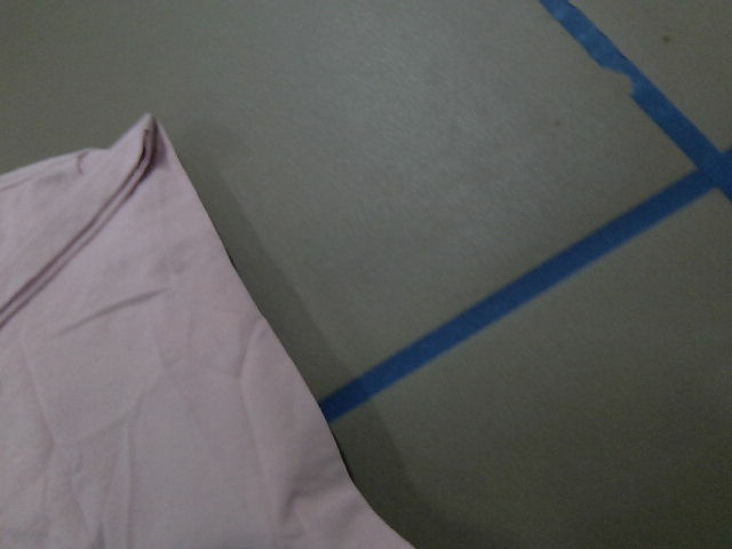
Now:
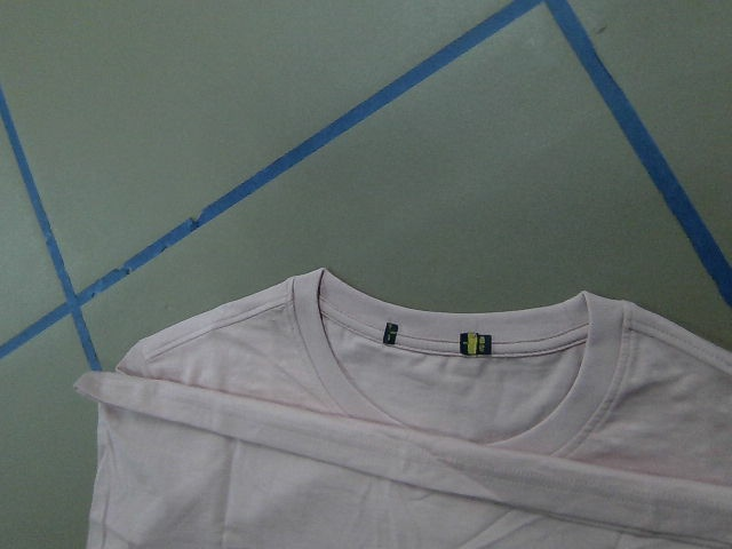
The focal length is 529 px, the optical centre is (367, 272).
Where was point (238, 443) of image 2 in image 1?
out of view
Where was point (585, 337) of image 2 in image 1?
out of view
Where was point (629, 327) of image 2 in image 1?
out of view
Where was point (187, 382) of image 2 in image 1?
out of view
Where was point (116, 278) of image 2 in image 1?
out of view
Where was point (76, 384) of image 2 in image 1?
out of view
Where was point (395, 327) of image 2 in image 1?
out of view
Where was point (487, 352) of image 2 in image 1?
out of view
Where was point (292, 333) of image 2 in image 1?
out of view
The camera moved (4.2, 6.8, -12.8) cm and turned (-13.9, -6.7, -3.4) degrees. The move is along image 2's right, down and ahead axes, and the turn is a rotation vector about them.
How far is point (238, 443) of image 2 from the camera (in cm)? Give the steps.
Match in image 1: out of view, so can't triangulate
Depth by eye ≈ 34.5 cm
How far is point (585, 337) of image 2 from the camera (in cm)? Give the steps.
Match in image 1: out of view, so can't triangulate
Depth by eye ≈ 27.5 cm
